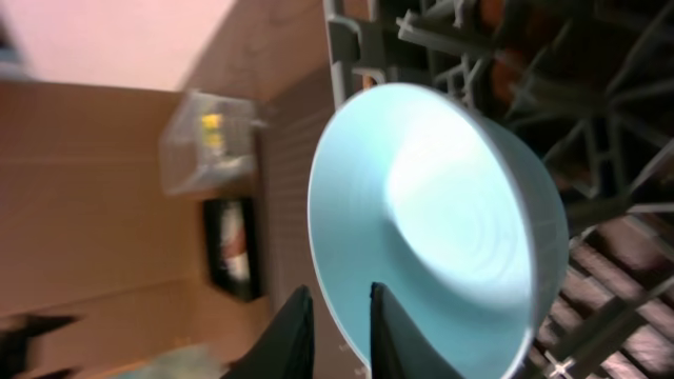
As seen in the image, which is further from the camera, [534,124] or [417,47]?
[417,47]

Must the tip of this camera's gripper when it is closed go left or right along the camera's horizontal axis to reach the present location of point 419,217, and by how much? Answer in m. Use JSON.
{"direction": "right", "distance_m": 0.045}

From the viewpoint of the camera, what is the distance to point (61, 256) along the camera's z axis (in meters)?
0.907

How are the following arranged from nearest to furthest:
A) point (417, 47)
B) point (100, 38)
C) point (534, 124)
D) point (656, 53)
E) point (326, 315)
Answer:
point (656, 53) → point (534, 124) → point (417, 47) → point (326, 315) → point (100, 38)

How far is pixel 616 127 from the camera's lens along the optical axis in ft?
0.545

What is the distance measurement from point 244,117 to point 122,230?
68.5 cm

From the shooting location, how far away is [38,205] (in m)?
0.887

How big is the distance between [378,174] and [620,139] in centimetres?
12.0

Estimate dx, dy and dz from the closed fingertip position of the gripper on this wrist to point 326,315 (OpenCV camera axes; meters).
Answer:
(-0.008, 0.124, 0.332)

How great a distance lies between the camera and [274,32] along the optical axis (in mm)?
490

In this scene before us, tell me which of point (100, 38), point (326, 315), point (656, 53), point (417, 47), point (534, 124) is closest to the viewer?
point (656, 53)

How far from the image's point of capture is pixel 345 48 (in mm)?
219

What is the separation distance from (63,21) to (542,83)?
2.725 feet

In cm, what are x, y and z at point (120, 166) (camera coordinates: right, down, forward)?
(-62.5, -6.2, 99.4)

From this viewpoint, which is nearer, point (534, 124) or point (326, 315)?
point (534, 124)

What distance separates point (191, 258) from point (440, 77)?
1.023m

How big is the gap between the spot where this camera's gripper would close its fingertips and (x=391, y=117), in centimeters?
9.5

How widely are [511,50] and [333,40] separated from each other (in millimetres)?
110

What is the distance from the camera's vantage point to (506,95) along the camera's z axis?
0.716 ft

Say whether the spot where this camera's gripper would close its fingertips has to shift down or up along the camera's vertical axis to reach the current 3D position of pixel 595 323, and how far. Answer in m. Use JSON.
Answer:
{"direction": "down", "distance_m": 0.024}

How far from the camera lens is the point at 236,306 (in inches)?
28.57

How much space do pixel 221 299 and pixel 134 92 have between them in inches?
26.60

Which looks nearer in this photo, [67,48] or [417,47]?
[417,47]

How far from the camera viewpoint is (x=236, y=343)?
0.756m

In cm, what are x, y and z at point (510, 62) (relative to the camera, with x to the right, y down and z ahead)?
(10.8, -7.7, 20.7)

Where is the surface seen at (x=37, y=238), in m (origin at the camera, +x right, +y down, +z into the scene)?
(-0.773, 0.131, 0.882)

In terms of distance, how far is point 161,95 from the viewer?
1057mm
